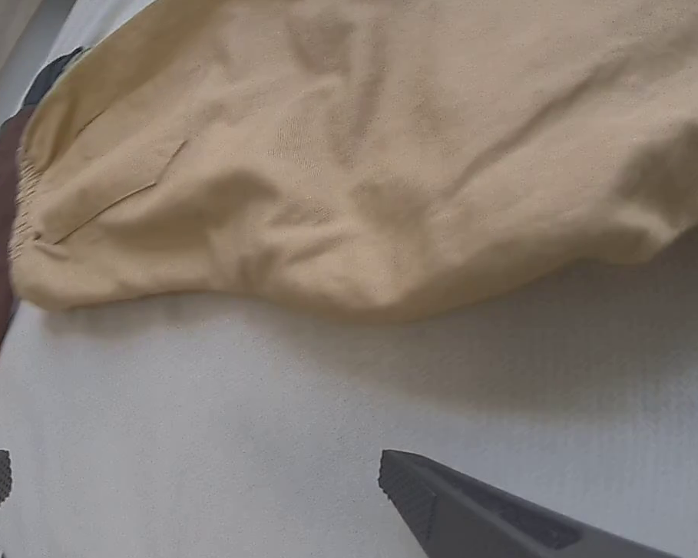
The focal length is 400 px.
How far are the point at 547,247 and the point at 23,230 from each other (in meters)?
0.332

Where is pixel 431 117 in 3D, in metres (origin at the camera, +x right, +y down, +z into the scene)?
(0.028, -0.050, 0.126)

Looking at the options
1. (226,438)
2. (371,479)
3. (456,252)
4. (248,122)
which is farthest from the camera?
(248,122)

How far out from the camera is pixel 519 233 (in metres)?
0.089

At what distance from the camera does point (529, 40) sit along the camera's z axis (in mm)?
130

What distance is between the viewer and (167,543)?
14.1cm

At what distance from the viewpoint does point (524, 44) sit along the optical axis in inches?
5.07

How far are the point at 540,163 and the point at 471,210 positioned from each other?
0.064 feet

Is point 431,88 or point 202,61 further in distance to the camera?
point 202,61

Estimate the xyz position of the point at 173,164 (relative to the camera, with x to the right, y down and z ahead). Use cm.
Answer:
(-8.4, -5.7, 17.8)

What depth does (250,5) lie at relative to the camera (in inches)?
8.48

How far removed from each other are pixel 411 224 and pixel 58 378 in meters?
0.258

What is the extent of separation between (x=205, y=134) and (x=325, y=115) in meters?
0.066

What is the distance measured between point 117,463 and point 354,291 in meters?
0.159

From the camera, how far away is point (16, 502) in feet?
0.676

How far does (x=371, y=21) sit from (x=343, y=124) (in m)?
0.060

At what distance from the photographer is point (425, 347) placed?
0.127 metres

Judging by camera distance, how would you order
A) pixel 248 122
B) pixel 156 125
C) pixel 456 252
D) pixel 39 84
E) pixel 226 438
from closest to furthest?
1. pixel 456 252
2. pixel 226 438
3. pixel 248 122
4. pixel 156 125
5. pixel 39 84

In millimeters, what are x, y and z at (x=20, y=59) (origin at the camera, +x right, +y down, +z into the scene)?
(-789, -580, 682)

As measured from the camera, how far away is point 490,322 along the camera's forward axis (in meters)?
0.120

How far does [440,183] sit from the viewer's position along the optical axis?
0.108 meters

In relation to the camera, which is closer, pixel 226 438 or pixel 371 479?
pixel 371 479

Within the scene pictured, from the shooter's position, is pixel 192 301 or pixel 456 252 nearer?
pixel 456 252
